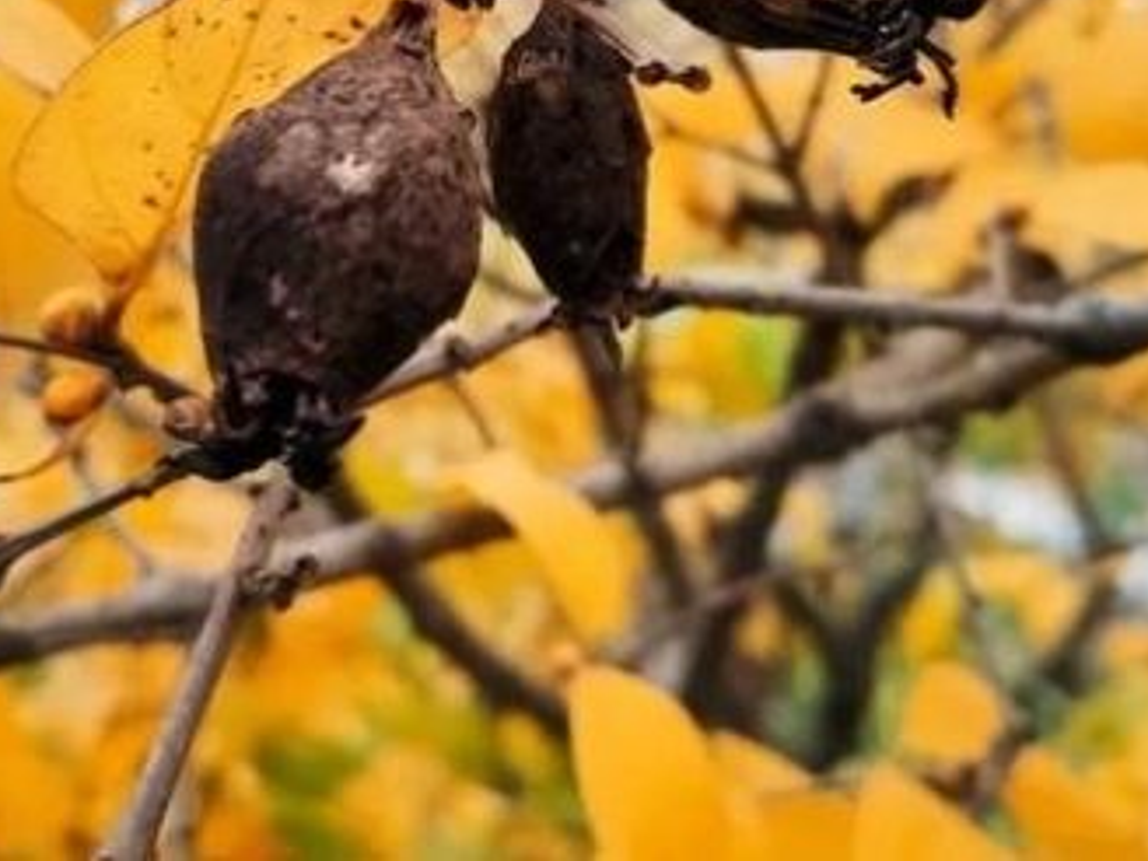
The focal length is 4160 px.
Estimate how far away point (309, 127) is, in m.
0.31
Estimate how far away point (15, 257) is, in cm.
46.3
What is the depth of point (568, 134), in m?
0.32
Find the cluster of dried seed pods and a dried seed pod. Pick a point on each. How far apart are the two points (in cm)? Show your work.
Cluster of dried seed pods: at (558, 127), depth ~ 32.4 cm
Dried seed pod: at (334, 239), depth ~ 30.3 cm
Difference across the image ~ 1.8 cm
Depth difference = 32.4 - 30.3 = 2.1 cm
Straight-line distance = sqrt(difference across the image**2 + depth difference**2) = sqrt(1.8**2 + 2.1**2) = 2.8 cm
